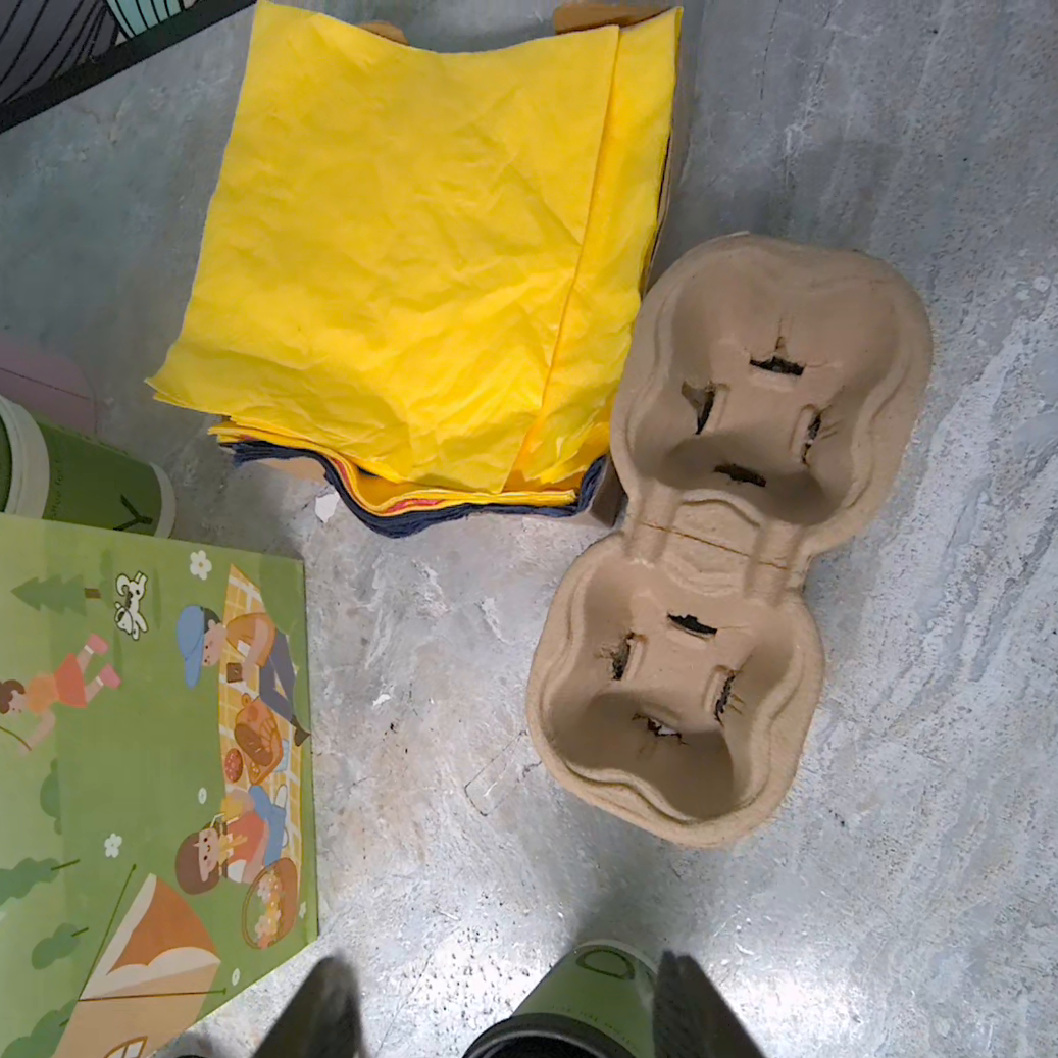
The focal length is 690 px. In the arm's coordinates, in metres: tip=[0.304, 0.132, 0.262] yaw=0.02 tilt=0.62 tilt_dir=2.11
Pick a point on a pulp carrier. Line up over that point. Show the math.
Pulp carrier: pixel (712, 550)
Spot straight below the gripper: (653, 772)
Error right in the picture ≈ 0.025 m
Error up in the picture ≈ 0.081 m
Picture right, in the arm's axes = (cos(yaw), sin(yaw)) = (cos(0.02), sin(0.02)) = (1.000, 0.020)
Picture up, in the arm's axes = (-sin(yaw), cos(yaw)) = (-0.020, 1.000)
Move = error right × picture right + error up × picture up = 0.025 × (1.000, 0.020) + 0.081 × (-0.020, 1.000) = (0.023, 0.082) m
Target = tip + move = (0.304, 0.132) + (0.023, 0.082) = (0.327, 0.214) m
Length of the move = √(0.023² + 0.082²) = 0.085 m
Already lined up (within 0.02 m)? 0.085 ≥ 0.02, so no
